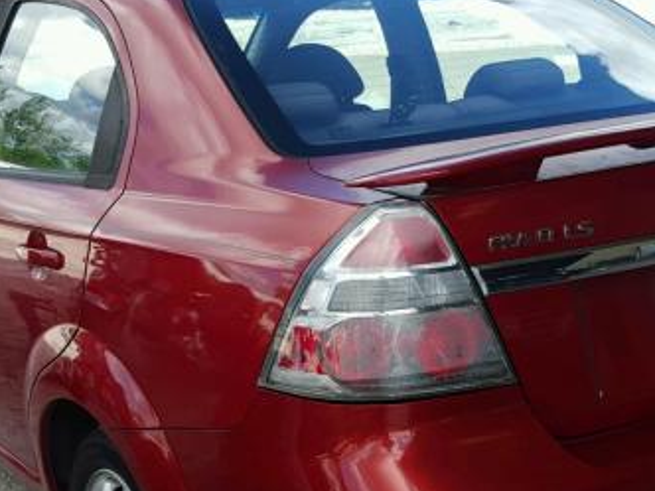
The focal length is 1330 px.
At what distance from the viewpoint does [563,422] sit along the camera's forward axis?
7.92 ft

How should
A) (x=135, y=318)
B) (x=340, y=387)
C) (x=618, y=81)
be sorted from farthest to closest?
(x=618, y=81)
(x=135, y=318)
(x=340, y=387)

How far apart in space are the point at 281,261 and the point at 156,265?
382 mm

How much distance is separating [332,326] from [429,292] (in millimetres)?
179

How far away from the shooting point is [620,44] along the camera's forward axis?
3562 millimetres

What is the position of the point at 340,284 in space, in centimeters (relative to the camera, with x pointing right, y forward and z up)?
(2, 234, -7)

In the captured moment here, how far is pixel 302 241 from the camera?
7.90 feet

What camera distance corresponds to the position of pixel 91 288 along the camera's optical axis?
290cm

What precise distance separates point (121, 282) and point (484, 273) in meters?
0.85

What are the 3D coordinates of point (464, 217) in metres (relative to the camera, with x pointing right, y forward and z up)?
(0.24, 2.32, 0.05)

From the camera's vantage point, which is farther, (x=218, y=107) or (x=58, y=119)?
(x=58, y=119)

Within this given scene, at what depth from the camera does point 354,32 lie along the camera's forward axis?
11.5 feet

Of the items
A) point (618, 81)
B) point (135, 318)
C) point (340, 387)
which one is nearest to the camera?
point (340, 387)

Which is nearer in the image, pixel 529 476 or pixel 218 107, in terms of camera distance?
pixel 529 476

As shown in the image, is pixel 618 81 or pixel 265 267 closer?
pixel 265 267

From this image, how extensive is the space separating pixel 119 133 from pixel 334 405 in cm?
103

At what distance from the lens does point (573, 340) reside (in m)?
2.42

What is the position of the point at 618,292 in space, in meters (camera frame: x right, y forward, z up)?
(0.54, 2.47, -0.09)

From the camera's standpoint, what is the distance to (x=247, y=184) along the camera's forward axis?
2.63 metres

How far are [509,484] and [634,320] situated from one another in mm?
427

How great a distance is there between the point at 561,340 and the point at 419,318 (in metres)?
0.29

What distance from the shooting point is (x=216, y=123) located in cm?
280

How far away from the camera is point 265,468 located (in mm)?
2422
